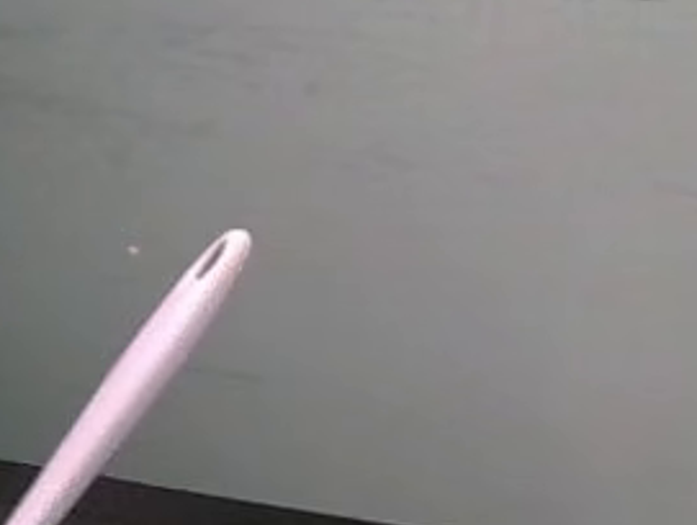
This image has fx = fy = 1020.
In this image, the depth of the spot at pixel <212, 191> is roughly 790 mm.
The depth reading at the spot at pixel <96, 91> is 799 mm.
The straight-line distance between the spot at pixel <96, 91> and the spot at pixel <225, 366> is 228 mm.
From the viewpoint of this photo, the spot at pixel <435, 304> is 760 mm away.
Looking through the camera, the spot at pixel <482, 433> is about 771 mm away.
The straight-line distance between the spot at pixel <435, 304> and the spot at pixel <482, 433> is 107 mm.
